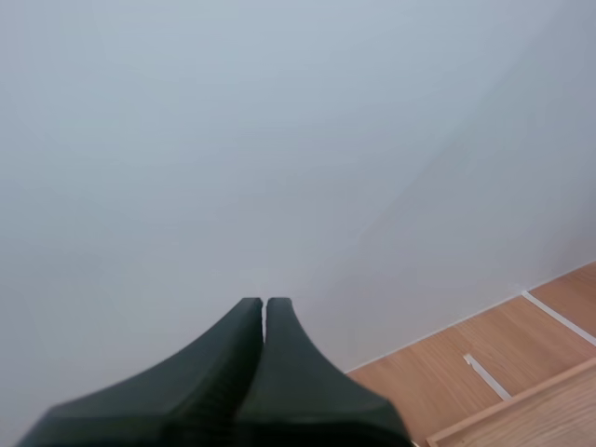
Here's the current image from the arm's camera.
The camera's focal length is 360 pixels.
How much more depth does the spot at pixel (427,297) have than the spot at pixel (89,115)? Answer in a sentence.
The spot at pixel (427,297) sits deeper in the scene than the spot at pixel (89,115), by 24.5 cm.
If I'm looking through this camera, how far away is the spot at pixel (261,103)? Answer in a sentence.
The estimated depth of the spot at pixel (261,103) from the camera is 34.1 cm.
How far from the spot at pixel (89,115) is the spot at pixel (267,169)? Answer in a sentence.
As the crow flies, the spot at pixel (267,169) to the spot at pixel (89,115) is 16.3 cm.
Please determine whether the spot at pixel (439,331) is closer to the camera than the spot at pixel (355,153).
no
What's the depth to the spot at pixel (267,169)? Answer in a sentence.
From the lens, the spot at pixel (267,169) is about 37.4 cm away.
is the camera less than 60 cm away from the spot at pixel (453,81)
yes
